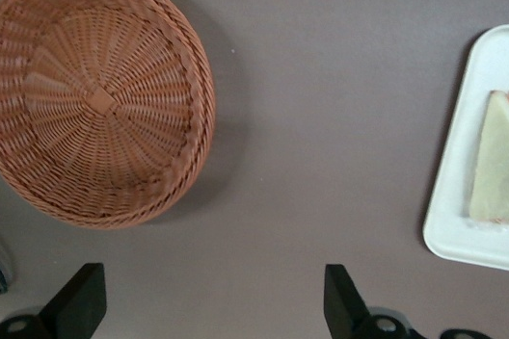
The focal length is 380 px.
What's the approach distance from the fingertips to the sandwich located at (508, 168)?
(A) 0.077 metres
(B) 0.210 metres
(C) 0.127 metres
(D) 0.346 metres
(B)
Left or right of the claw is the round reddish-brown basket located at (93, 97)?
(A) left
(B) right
(A)
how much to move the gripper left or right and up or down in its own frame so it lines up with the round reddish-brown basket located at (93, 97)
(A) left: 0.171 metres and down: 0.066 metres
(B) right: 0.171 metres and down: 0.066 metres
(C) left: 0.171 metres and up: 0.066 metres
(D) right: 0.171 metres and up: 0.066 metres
(C)
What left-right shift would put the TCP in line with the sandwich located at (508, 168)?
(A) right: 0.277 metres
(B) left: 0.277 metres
(A)
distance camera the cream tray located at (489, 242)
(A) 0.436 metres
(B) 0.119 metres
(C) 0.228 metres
(A)
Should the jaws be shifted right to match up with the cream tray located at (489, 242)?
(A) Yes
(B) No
(A)
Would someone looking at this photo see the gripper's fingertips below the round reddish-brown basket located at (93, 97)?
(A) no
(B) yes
(B)
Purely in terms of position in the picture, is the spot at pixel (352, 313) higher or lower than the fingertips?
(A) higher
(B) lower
(B)
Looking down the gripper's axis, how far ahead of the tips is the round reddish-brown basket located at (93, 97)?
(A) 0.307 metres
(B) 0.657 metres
(A)
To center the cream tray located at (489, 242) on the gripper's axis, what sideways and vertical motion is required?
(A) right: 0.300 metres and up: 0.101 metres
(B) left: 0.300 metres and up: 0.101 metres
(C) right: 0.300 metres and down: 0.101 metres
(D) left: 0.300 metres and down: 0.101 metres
(C)
